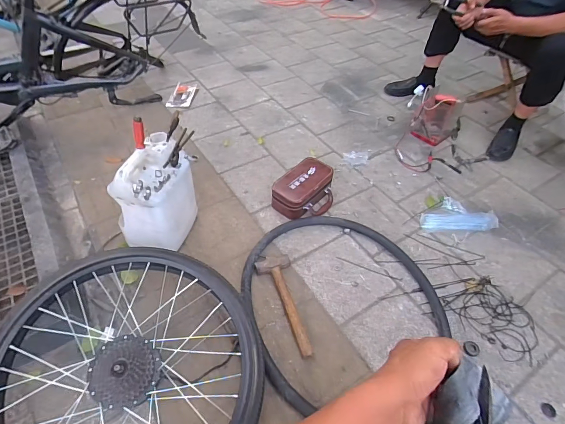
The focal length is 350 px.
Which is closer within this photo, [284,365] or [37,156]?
[284,365]

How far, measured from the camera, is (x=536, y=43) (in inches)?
51.41

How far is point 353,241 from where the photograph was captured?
1.17 meters

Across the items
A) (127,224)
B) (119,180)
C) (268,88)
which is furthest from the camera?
(268,88)

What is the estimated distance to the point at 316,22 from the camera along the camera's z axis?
2.24 m

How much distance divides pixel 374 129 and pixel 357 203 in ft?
1.35

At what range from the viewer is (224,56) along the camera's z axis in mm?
1972

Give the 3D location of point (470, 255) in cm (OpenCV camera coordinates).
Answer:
(61.1, 14.1, 113.3)

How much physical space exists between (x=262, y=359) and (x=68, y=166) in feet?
3.52

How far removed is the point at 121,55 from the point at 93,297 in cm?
105.8

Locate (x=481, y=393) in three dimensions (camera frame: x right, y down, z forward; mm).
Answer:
(225, 205, 395)

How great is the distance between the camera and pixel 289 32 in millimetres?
2149

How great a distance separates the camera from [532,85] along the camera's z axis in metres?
1.24

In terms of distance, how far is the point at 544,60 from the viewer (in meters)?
1.19

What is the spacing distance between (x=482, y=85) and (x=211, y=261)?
151.3 centimetres

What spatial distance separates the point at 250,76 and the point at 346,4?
1121mm

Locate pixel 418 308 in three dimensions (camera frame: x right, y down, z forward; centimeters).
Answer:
(39.9, 28.2, 101.9)

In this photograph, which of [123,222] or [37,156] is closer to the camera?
[123,222]

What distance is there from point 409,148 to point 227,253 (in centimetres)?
85.6

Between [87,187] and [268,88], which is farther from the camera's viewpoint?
[268,88]

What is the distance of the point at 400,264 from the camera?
3.615 ft

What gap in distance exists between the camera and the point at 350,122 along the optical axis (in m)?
1.56

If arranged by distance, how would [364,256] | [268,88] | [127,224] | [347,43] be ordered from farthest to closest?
[347,43], [268,88], [364,256], [127,224]
